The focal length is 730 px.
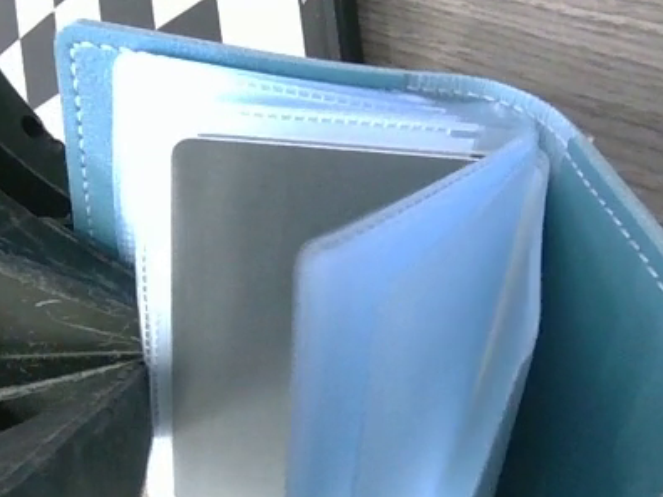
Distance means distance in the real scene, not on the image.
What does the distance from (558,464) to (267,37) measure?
0.17 meters

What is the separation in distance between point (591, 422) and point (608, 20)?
0.392 feet

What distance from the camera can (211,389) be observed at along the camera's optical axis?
0.434 feet

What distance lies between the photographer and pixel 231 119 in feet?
0.36

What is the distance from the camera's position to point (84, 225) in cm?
14.0

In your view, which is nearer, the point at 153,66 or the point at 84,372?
the point at 153,66

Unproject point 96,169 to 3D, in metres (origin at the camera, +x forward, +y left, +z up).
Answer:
(0.131, 0.042, 0.014)

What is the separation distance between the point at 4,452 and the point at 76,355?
5.3cm

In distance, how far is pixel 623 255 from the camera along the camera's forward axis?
0.284 ft

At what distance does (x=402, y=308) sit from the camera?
9.5cm

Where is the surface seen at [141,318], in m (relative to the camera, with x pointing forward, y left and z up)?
(0.127, 0.033, -0.012)

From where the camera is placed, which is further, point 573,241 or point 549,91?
point 549,91

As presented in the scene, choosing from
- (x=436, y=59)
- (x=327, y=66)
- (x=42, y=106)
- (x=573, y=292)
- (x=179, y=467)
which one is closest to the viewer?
(x=573, y=292)

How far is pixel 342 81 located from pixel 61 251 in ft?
0.20

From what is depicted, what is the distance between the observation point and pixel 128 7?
282 mm

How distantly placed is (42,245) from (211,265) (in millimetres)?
37

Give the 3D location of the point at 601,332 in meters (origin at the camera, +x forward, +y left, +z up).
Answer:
(0.090, -0.034, -0.011)

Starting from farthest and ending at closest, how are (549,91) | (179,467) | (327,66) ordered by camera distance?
1. (549,91)
2. (179,467)
3. (327,66)

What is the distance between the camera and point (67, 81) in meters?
0.12

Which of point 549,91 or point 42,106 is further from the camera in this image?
point 42,106

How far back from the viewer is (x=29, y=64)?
34.1cm

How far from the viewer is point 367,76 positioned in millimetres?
122
